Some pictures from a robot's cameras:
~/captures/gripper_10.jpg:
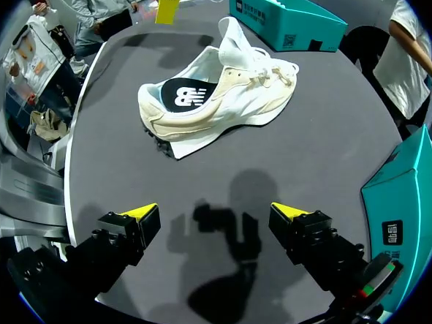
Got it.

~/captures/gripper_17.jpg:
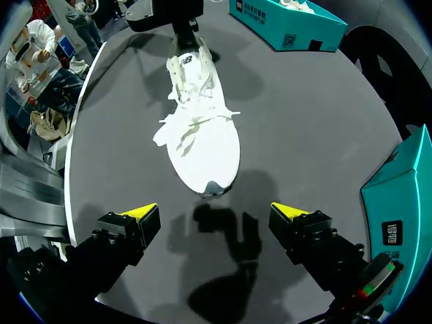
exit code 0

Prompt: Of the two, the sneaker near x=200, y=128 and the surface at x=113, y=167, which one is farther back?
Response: surface at x=113, y=167

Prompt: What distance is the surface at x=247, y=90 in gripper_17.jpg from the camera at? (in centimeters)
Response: 28.3

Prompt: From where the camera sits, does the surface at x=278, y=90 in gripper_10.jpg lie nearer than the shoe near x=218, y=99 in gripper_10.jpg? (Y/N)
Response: N

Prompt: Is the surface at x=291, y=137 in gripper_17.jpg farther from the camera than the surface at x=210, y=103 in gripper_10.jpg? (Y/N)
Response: Y

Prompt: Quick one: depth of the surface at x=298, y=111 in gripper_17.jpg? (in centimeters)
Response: 26.1

